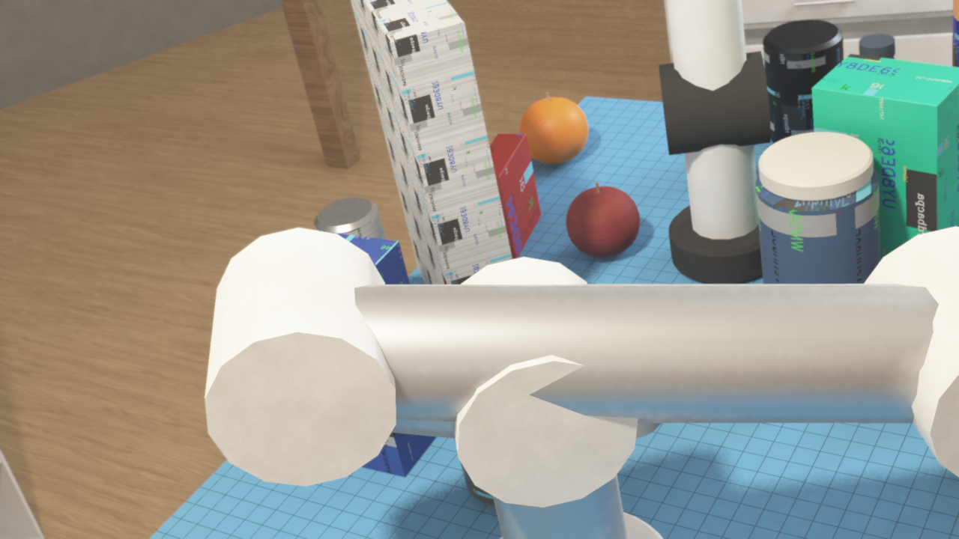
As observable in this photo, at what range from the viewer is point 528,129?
1.30 metres

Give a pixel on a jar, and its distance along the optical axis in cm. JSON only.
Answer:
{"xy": [818, 210], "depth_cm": 92.2}

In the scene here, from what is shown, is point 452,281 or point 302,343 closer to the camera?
point 302,343

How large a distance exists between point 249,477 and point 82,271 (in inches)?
87.13

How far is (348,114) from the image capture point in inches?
126.79

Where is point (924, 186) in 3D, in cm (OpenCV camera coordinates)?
(33.2, -6.2, 96.0)

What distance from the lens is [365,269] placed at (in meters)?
0.71

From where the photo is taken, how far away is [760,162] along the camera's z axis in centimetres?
95.6

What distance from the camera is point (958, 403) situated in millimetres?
633

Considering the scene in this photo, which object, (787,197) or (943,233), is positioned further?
(787,197)

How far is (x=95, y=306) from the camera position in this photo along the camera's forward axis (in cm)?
290.7

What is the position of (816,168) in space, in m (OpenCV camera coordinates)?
(0.244, -0.073, 0.932)

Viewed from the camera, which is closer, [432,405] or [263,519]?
[432,405]

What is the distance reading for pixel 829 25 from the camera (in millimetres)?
1227

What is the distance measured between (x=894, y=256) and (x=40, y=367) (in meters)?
2.35

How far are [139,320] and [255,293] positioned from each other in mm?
2253

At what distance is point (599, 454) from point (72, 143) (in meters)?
3.33

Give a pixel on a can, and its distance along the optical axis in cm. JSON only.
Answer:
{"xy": [798, 72], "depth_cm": 120.5}

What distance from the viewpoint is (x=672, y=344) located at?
2.138 ft
